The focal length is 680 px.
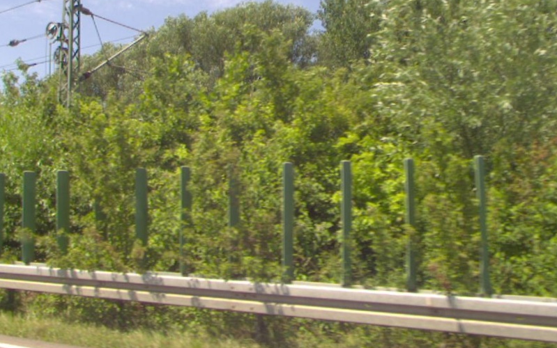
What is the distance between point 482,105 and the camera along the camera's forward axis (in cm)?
909

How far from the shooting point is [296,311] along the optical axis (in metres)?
6.64

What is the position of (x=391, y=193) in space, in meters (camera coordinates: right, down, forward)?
(1.56, 0.26, 9.67)

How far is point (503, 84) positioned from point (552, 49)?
2.83 feet

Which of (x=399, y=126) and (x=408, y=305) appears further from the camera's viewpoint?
(x=399, y=126)

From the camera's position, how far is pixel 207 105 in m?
12.5

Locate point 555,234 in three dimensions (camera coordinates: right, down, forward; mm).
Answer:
(3213, 679, 8152)

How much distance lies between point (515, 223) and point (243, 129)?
468 centimetres

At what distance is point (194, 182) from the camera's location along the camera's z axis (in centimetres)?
786

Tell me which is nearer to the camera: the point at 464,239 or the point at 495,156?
the point at 464,239

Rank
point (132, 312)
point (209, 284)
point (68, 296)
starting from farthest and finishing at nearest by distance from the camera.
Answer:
1. point (68, 296)
2. point (132, 312)
3. point (209, 284)

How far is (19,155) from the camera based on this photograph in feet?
37.7

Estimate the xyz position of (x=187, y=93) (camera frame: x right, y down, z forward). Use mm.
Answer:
(-1893, -1593, 14081)

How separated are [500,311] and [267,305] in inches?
87.4

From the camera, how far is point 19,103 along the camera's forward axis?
11.9 m

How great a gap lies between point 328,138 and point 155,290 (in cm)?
479

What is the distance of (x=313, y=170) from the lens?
395 inches

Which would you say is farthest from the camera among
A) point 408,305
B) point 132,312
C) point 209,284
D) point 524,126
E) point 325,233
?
point 524,126

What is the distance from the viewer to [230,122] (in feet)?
36.2

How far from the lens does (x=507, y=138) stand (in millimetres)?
9274

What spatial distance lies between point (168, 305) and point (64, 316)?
209 centimetres

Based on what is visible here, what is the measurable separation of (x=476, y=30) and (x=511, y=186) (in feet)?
6.29

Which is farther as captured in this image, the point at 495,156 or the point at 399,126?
the point at 399,126
